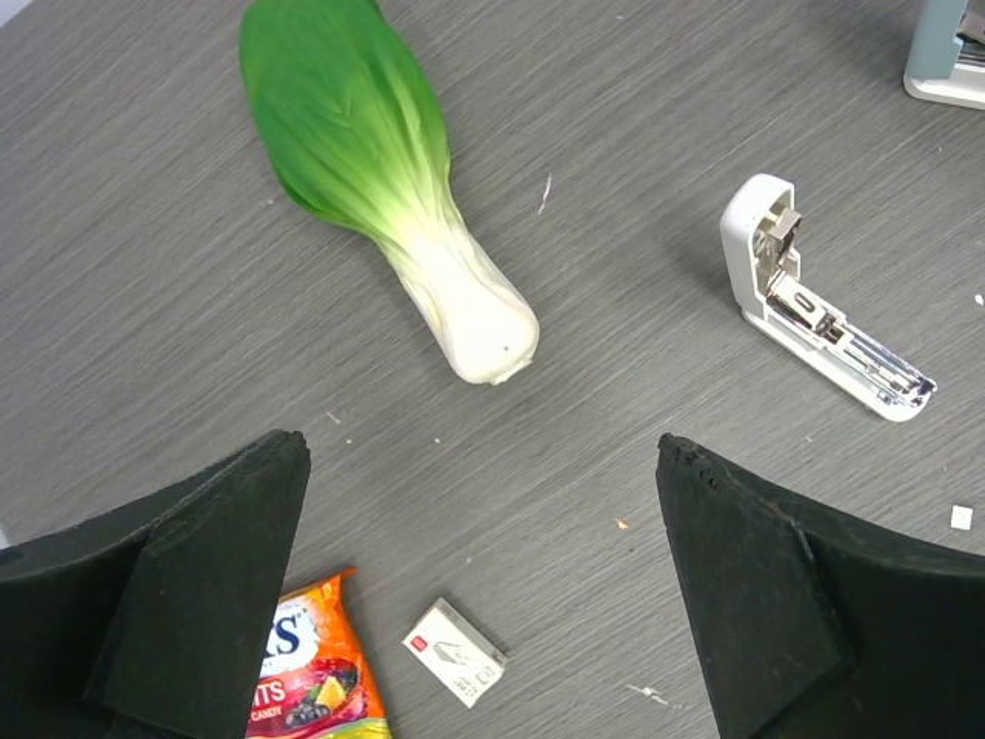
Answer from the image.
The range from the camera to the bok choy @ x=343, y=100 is 0.31 m.
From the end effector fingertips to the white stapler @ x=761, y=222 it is 0.15 m.
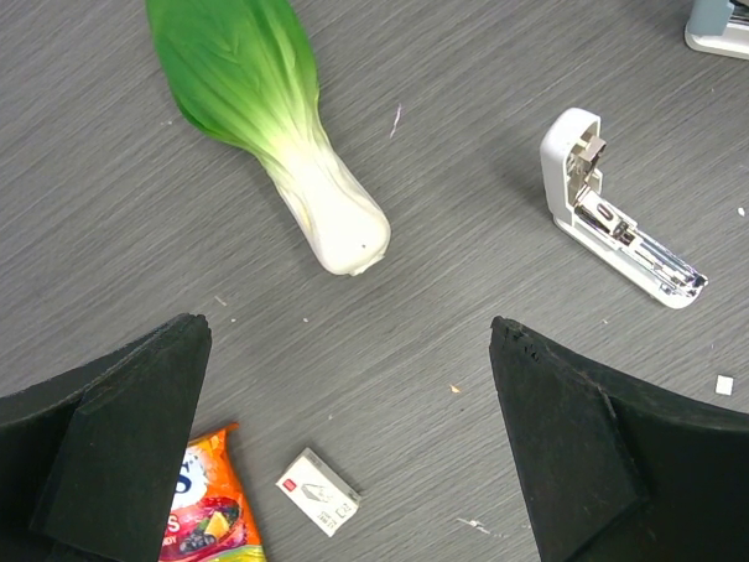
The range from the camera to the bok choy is 0.30 m.
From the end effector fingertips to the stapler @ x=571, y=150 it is 0.15 m.
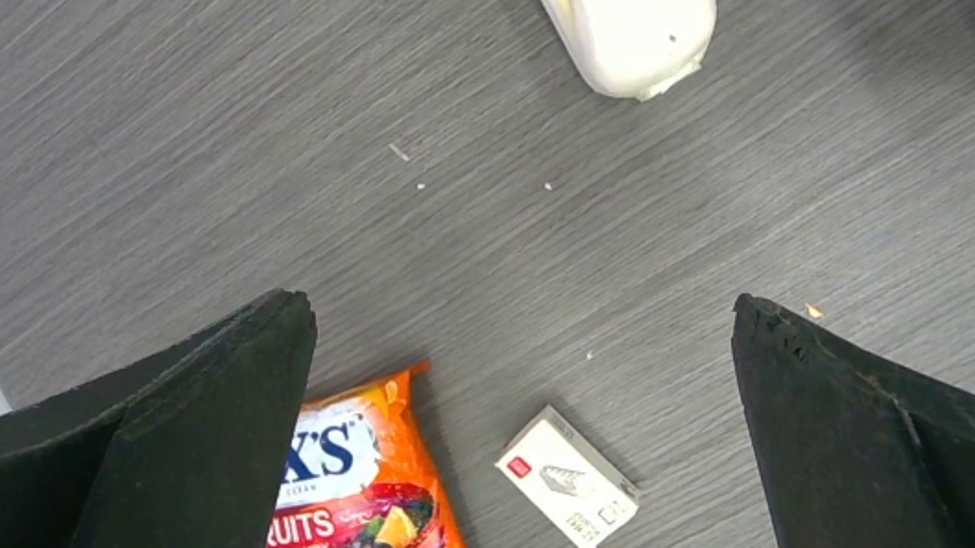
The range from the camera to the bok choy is 0.24 m.
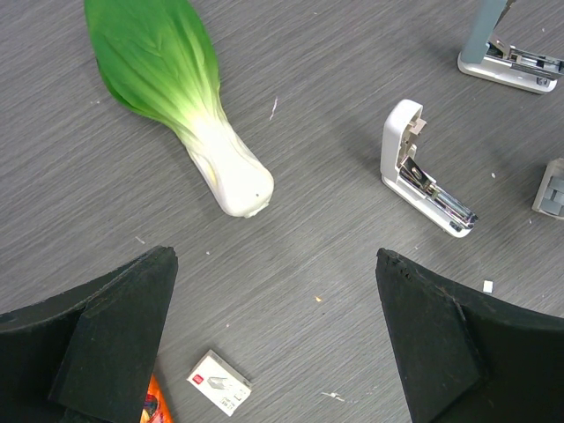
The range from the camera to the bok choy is 0.28 m.
